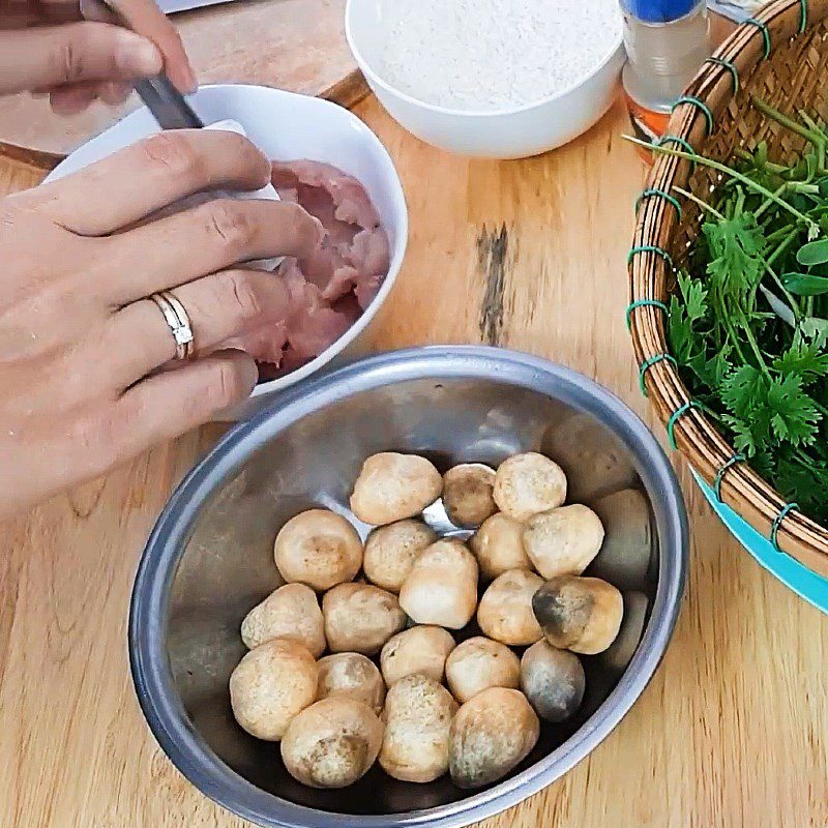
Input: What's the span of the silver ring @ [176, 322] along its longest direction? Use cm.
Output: Roughly 2.1 cm at its longest.
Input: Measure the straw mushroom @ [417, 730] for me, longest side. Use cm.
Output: close to 3.2 cm
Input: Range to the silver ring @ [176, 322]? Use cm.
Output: 50.0 cm, roughly.
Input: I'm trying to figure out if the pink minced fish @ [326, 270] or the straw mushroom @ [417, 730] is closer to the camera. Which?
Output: It looks like the straw mushroom is nearer.
